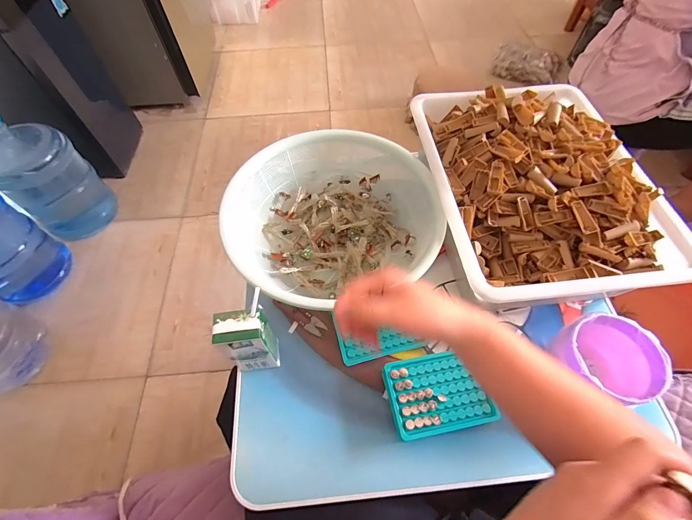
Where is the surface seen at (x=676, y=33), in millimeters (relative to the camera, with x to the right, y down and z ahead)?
(835, -571, 844)

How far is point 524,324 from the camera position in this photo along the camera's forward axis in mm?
523

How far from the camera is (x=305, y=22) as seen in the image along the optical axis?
2049 mm

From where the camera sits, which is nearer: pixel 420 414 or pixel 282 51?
pixel 420 414

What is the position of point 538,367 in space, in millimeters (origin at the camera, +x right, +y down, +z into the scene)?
(167, 93, 290)

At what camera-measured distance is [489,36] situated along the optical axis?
1860 mm

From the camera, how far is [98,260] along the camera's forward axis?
3.756 ft

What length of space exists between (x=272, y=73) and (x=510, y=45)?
127.7 cm

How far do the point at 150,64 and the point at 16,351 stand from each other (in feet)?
3.972

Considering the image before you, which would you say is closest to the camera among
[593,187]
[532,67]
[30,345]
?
[593,187]

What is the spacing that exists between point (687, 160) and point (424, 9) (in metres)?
1.586

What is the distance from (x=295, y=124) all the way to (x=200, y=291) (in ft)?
2.846

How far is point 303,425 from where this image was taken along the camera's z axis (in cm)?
46.5

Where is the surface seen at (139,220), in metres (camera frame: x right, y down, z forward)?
(-0.773, -0.148, 1.249)

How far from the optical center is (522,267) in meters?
0.504

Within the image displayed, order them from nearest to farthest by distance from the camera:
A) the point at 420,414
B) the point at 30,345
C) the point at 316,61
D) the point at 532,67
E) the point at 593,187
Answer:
the point at 420,414 < the point at 593,187 < the point at 30,345 < the point at 532,67 < the point at 316,61

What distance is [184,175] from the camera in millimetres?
1404

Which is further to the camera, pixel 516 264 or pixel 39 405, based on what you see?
pixel 39 405

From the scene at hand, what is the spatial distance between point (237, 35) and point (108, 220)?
4.818 ft

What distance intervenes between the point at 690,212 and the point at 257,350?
60.21 inches

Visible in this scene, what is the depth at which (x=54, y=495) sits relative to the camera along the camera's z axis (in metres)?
0.814

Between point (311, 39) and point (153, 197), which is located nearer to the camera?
point (153, 197)

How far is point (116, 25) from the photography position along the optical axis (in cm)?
127.9
